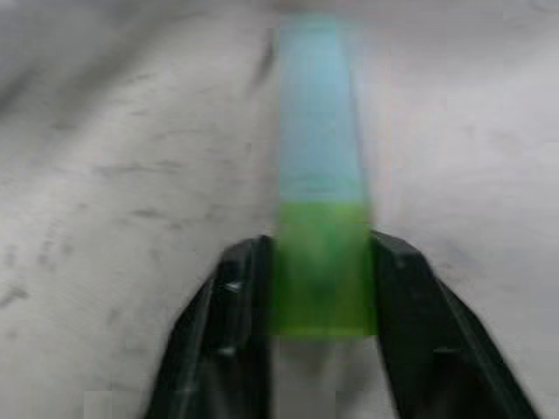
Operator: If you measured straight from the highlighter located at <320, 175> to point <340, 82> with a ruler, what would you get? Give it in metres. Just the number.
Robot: 0.042
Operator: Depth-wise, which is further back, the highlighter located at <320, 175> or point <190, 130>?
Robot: point <190, 130>
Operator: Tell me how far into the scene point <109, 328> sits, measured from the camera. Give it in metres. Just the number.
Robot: 0.095
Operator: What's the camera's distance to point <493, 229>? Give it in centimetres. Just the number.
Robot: 10.6
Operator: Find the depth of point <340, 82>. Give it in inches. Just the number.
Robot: 4.7
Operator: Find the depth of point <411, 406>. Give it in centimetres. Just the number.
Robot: 7.2
